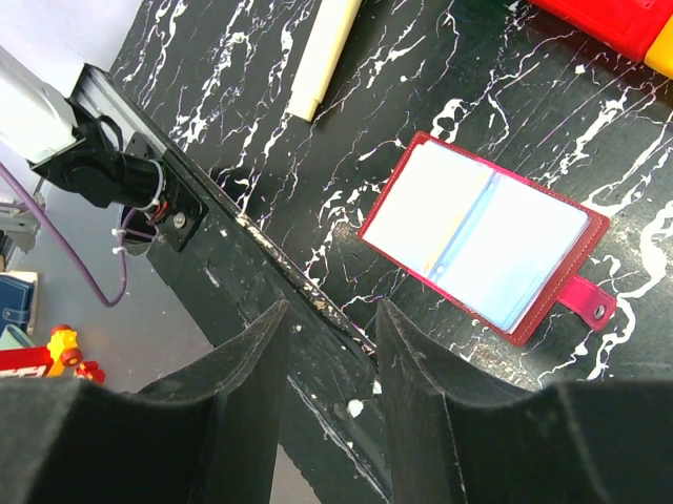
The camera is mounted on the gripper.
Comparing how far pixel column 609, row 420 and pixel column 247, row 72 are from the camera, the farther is pixel column 247, row 72.
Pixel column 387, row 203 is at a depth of 35.0 centimeters.
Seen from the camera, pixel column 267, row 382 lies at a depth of 9.8 centimeters.
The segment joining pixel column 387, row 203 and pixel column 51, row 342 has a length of 54.9 centimeters.
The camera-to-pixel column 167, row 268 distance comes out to 50.9 centimeters.
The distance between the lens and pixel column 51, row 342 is 59.5 centimeters.
